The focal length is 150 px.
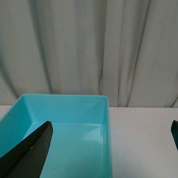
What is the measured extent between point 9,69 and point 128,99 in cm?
40.4

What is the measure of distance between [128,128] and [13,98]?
409 mm

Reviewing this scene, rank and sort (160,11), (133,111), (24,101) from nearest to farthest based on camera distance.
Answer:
(160,11) < (24,101) < (133,111)

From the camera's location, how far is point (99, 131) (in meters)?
0.434

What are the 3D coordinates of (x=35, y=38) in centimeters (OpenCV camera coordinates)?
(-13.9, -13.3, 39.6)

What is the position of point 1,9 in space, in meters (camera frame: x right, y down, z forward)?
(-0.219, -0.200, 0.384)

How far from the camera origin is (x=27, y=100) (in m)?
0.430

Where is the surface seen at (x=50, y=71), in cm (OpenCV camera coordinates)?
(-12.0, -5.4, 47.2)

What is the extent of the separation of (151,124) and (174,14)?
1.037 ft

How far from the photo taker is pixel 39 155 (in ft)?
0.274

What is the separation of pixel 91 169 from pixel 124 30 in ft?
1.150

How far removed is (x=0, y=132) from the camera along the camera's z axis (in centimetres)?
33.1

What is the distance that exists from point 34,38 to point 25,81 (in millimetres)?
159

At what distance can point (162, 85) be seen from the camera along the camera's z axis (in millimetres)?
464

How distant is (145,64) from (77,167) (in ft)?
1.069

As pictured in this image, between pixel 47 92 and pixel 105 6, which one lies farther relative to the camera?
pixel 47 92

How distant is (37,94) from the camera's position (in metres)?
0.419

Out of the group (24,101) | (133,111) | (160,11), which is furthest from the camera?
(133,111)

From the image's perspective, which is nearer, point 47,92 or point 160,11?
point 160,11

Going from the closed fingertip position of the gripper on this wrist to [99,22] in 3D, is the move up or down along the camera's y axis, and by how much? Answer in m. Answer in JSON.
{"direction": "up", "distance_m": 0.196}

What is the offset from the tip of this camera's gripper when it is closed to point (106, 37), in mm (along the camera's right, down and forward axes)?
(32, -155, 281)

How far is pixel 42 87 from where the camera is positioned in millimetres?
485

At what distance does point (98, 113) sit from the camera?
43.8 centimetres

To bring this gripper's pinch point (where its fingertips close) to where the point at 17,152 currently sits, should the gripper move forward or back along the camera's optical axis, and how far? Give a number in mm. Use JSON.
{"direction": "back", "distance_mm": 30}

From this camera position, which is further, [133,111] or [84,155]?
[133,111]

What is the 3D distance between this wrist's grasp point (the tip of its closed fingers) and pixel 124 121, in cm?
39.5

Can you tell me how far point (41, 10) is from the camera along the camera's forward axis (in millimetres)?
380
